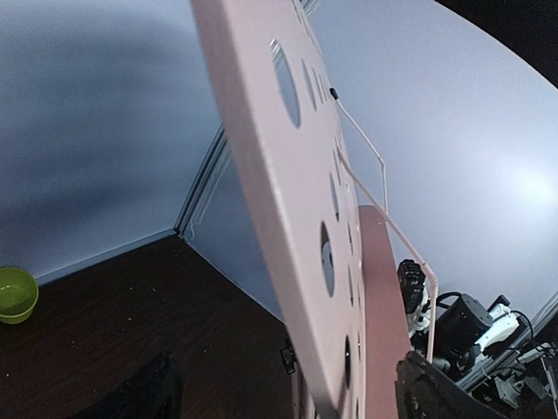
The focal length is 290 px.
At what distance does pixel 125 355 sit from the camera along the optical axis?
0.452 m

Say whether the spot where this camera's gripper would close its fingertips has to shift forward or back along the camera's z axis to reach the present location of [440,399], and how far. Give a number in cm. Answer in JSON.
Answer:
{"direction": "back", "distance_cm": 3.1}

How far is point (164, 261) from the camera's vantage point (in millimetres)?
725

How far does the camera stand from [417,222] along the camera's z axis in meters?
0.669

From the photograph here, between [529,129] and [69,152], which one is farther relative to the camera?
[529,129]

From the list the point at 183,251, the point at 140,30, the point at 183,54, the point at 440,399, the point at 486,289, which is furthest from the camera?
the point at 183,251

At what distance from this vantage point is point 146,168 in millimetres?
615

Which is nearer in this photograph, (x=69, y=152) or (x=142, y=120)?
(x=69, y=152)

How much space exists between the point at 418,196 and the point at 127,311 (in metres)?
0.704

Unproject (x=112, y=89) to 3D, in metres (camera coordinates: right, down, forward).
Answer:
(-0.295, -0.218, 0.406)

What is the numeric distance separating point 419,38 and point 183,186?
0.739m

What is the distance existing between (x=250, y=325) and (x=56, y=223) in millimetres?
509

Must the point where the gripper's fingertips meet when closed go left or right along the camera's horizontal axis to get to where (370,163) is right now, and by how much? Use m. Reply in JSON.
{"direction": "right", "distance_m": 0.203}

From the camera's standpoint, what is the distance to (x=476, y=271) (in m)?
0.631

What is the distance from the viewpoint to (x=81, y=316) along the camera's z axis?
0.455 m

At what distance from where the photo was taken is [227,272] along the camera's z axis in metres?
0.888

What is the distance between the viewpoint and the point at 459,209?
623 mm

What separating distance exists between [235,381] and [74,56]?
65.2 centimetres

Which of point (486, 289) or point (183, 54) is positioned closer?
point (183, 54)

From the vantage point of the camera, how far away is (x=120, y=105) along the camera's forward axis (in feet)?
1.457

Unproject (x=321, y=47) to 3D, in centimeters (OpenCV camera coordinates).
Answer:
(8.9, -43.6, 66.3)

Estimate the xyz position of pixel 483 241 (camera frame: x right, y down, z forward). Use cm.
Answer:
(48.5, 5.7, 61.3)

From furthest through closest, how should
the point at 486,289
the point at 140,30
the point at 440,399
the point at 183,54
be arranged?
1. the point at 486,289
2. the point at 183,54
3. the point at 140,30
4. the point at 440,399

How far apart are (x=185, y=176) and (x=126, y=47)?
435 mm

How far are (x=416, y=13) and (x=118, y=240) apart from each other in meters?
0.934

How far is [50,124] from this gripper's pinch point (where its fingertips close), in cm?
48.1

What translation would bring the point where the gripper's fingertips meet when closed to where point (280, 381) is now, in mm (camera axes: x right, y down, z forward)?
(-15, 316, 507)
